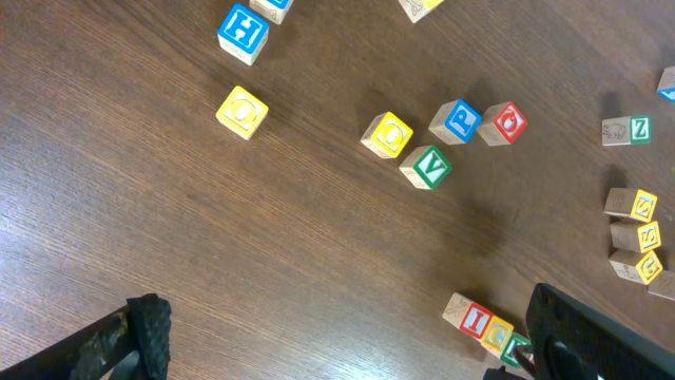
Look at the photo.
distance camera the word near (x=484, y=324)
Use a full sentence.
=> Measured from the camera, the word near (x=484, y=324) is 33.7 centimeters away.
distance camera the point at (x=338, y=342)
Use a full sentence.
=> Measured from the camera, the point at (x=338, y=342) is 33.3 centimeters away.
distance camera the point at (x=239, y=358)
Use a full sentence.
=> Measured from the camera, the point at (x=239, y=358) is 31.1 centimeters away.
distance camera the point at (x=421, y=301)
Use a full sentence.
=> Measured from the camera, the point at (x=421, y=301) is 35.2 centimeters away.
